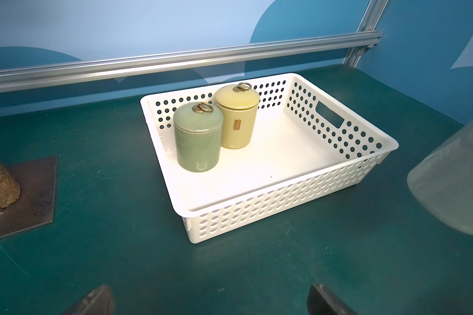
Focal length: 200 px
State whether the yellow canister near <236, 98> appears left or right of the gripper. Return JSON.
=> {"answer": "right"}
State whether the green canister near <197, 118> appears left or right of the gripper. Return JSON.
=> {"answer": "left"}
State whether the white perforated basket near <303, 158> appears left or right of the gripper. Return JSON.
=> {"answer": "right"}
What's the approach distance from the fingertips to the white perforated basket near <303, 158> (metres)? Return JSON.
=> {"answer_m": 0.289}
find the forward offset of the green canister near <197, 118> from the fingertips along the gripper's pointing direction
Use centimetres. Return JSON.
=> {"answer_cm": 24.5}
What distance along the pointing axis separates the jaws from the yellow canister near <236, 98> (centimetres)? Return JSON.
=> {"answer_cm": 29.9}
